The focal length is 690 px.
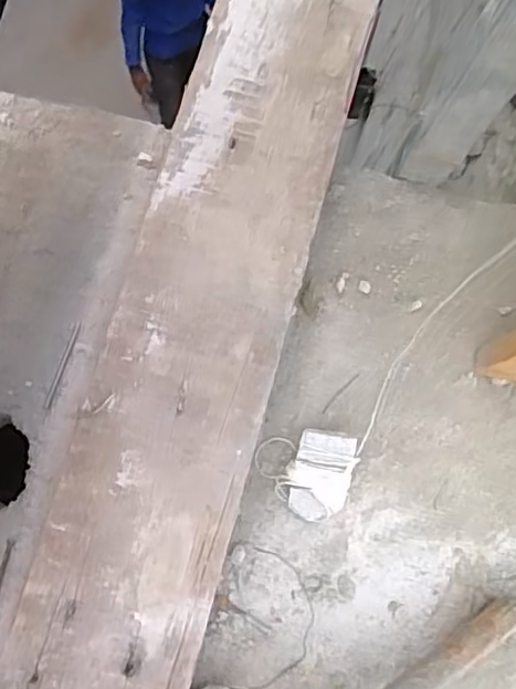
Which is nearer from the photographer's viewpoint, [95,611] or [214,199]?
[95,611]

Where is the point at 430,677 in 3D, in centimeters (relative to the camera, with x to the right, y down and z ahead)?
(10.6, 20.9, 43.9)

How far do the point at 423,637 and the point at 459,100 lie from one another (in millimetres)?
362

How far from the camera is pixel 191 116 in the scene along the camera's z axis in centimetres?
49.0

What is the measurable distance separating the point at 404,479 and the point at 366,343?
0.103 metres

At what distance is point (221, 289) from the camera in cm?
46.3

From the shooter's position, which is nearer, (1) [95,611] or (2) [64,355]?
(1) [95,611]

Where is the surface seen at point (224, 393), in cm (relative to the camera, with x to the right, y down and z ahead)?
(-2.3, 3.2, 45.0)

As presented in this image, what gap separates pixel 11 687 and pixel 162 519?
13.7 centimetres

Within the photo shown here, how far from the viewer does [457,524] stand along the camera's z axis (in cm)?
50.8

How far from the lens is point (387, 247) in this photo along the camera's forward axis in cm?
54.7

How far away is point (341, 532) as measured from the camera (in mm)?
499

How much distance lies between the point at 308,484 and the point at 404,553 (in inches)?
3.46

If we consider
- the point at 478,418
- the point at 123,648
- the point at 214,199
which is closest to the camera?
the point at 123,648

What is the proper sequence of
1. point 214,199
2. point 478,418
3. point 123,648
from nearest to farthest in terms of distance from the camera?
point 123,648 → point 214,199 → point 478,418

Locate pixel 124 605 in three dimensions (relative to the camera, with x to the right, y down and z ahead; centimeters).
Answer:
(-8.4, 16.3, 41.9)

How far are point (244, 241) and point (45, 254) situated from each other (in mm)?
161

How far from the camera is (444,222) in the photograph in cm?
55.3

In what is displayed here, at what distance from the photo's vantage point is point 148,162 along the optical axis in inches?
21.19

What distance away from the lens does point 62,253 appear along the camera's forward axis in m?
0.520

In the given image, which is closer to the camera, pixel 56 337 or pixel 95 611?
pixel 95 611

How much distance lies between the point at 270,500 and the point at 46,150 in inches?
12.65

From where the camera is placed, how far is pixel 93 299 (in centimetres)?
51.3
